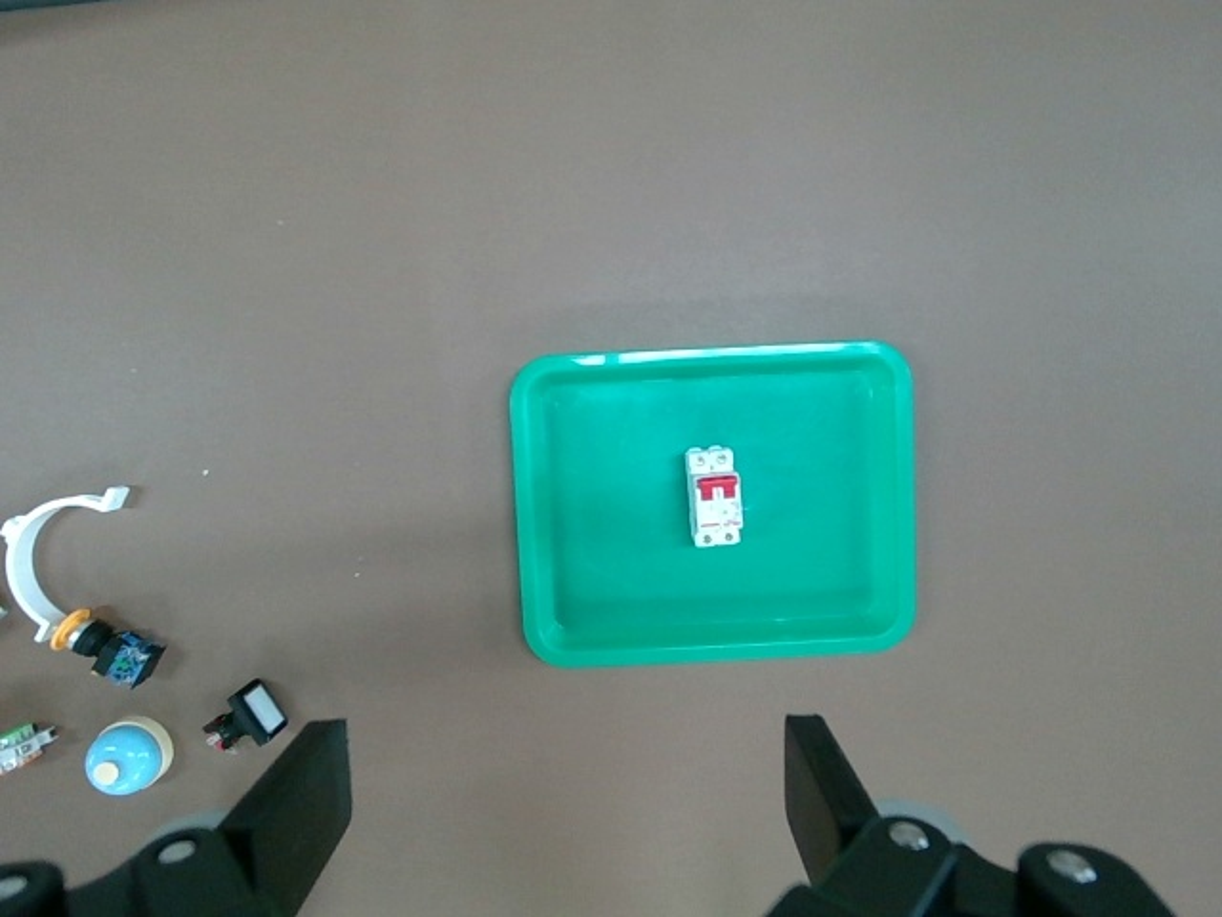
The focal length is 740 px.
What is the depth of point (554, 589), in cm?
64.6
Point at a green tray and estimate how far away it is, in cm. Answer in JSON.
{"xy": [621, 591], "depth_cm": 64.9}
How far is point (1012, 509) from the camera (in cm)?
64.1
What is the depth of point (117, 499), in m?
0.635
